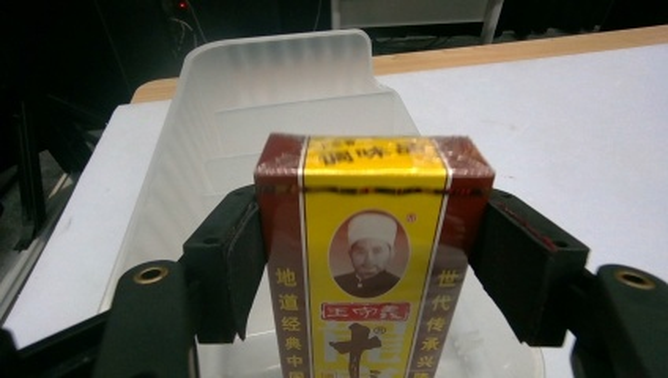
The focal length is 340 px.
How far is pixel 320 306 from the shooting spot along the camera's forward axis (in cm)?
9.7

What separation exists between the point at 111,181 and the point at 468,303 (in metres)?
0.28

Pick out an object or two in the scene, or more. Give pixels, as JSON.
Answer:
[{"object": "clear plastic tray", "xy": [274, 87]}]

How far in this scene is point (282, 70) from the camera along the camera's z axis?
9.85 inches

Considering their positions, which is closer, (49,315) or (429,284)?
(429,284)

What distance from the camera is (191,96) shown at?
7.94 inches

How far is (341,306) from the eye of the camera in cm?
9.7

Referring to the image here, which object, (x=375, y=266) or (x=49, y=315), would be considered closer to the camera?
(x=375, y=266)

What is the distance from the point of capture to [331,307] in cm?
9.7

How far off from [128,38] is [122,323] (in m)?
1.29

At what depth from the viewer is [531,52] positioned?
0.45 meters

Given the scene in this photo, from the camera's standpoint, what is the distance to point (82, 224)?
0.795ft

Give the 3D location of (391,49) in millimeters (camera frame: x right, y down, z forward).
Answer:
(299, -732, 1786)

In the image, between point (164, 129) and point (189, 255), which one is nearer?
point (189, 255)

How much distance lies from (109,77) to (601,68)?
1247 millimetres

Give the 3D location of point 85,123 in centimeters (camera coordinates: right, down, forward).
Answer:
(-82.2, -21.8, 112.2)

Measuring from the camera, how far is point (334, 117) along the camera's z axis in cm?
23.9

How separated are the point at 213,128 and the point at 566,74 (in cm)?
37.8
